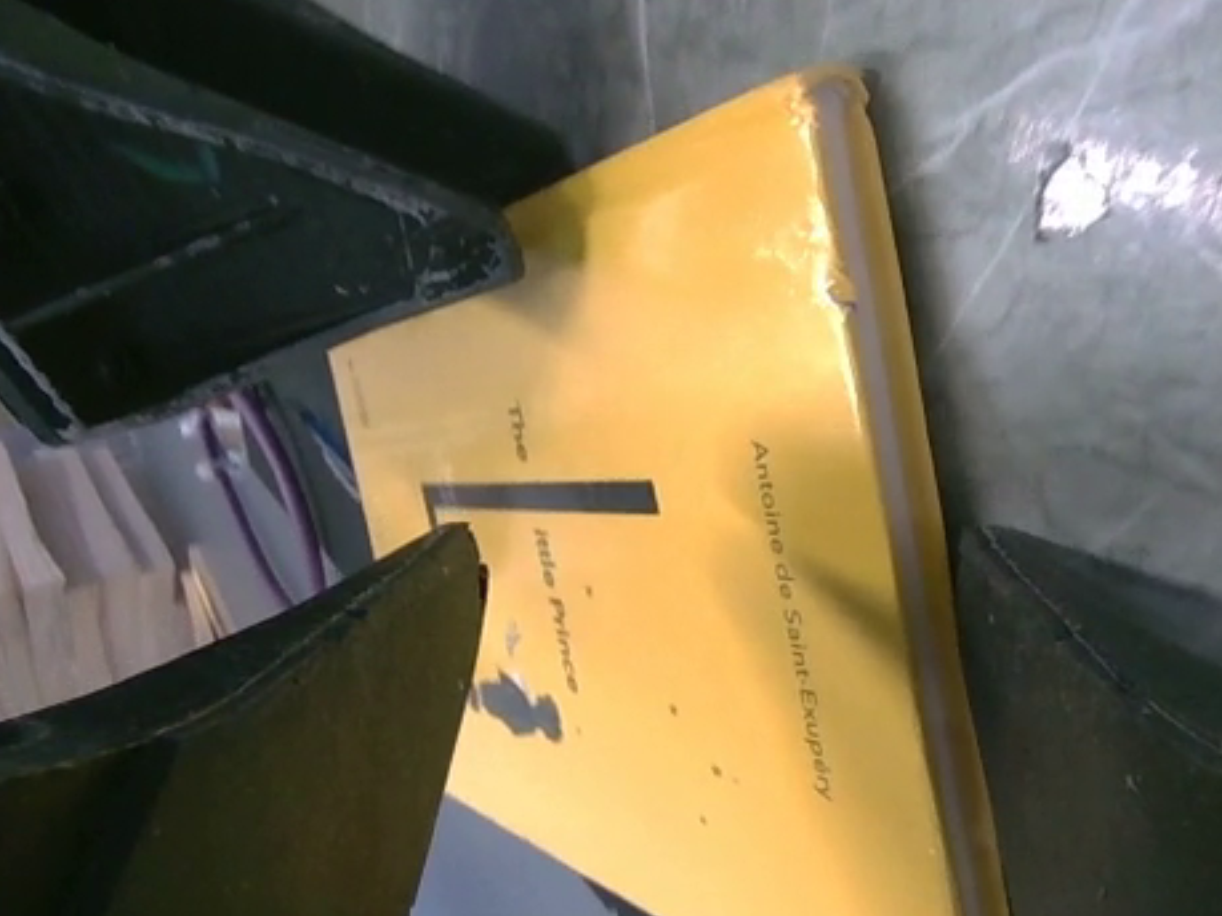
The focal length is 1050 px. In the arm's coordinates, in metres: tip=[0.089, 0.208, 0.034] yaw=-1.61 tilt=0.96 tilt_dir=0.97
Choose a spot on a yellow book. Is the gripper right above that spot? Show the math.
Yellow book: pixel (669, 430)
Spot straight below the gripper: (785, 523)
Gap right in the picture: about -0.028 m
Gap up in the picture: about 0.006 m
Picture right, in the arm's axes = (cos(yaw), sin(yaw)) = (cos(-1.61), sin(-1.61)) = (-0.039, -0.999)
Picture up, in the arm's axes = (-sin(yaw), cos(yaw)) = (0.999, -0.039)
Move = gap right * picture right + gap up * picture up = -0.028 * (-0.039, -0.999) + 0.006 * (0.999, -0.039) = (0.007, 0.028) m
Goal = tip + move = (0.089, 0.208) + (0.007, 0.028) = (0.096, 0.236) m
Distance to move = sqrt(0.007^2 + 0.028^2) = 0.029 m
Lined up (within 0.02 m)? 0.029 >= 0.02, so no
